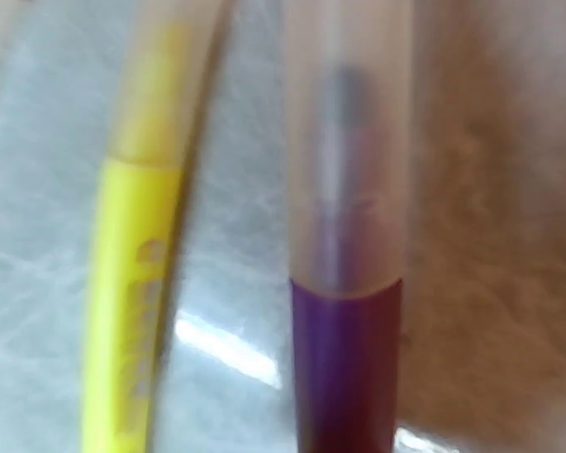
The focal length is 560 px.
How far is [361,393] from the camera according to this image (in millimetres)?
70

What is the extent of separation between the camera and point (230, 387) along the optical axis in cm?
11.4

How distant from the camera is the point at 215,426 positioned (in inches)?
4.62

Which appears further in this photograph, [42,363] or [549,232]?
[42,363]

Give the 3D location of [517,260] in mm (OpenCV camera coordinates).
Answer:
(43, 7, 95)

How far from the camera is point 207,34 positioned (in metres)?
0.10

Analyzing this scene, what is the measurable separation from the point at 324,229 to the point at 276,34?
4.7 centimetres

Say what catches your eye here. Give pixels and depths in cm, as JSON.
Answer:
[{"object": "purple pen", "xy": [345, 376], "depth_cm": 6.9}]

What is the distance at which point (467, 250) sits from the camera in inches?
3.83

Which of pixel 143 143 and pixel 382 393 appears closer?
pixel 382 393

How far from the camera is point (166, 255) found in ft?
0.34

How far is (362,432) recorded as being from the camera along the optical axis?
0.07m

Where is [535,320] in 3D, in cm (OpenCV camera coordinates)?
(4.8, 1.8, 9.7)

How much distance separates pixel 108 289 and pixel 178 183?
0.97 inches

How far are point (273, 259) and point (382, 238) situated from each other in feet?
0.14

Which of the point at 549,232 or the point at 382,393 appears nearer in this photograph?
the point at 382,393

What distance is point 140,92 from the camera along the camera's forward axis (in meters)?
0.10

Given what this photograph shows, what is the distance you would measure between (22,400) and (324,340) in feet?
0.34
